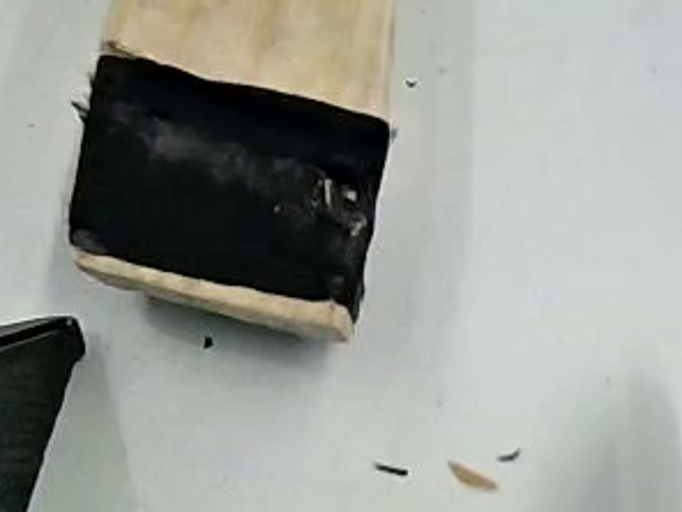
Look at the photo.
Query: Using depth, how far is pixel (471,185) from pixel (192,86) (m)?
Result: 0.050 meters
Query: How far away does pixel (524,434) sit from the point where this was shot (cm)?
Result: 10.8 centimeters
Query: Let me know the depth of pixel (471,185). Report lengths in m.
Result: 0.123 meters
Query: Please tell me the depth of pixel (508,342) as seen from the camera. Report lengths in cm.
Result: 11.3 centimeters
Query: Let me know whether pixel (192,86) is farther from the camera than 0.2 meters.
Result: no
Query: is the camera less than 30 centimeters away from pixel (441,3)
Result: yes
